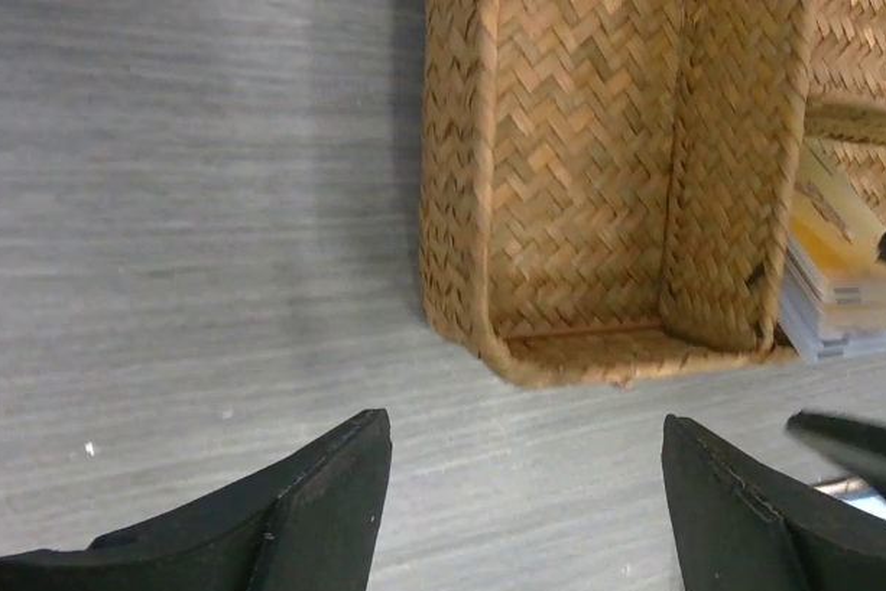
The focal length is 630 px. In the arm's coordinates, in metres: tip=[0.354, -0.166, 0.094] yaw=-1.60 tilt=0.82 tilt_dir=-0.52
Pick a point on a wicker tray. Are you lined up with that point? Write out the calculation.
Wicker tray: pixel (622, 111)
Spot straight below the gripper: (425, 367)
Gap right in the image ≈ 0.076 m
Gap up in the image ≈ 0.090 m
Image right, in the arm's axes = (cos(yaw), sin(yaw)) = (cos(-1.60), sin(-1.60)) = (-0.029, -1.000)
Image up, in the arm's axes = (-sin(yaw), cos(yaw)) = (1.000, -0.029)
Move = gap right * image right + gap up * image up = 0.076 * (-0.029, -1.000) + 0.090 * (1.000, -0.029) = (0.088, -0.079) m
Goal = tip + move = (0.354, -0.166) + (0.088, -0.079) = (0.442, -0.245) m
Length of the move = sqrt(0.088^2 + (-0.079)^2) = 0.118 m
Lined up (within 0.02 m)? 0.118 >= 0.02, so no
